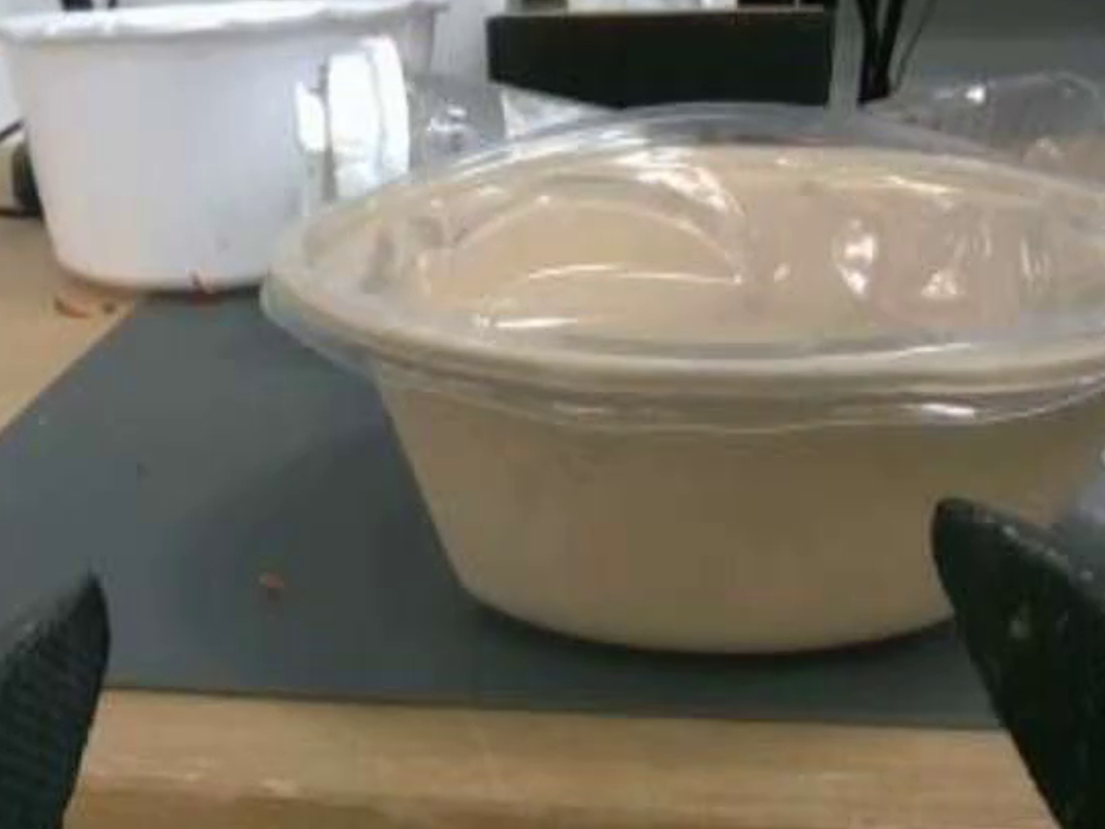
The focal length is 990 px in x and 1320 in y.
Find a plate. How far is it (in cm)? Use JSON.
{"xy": [758, 411], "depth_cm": 15.9}
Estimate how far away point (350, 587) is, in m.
0.251
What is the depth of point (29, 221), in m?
0.593
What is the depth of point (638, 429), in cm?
16.5
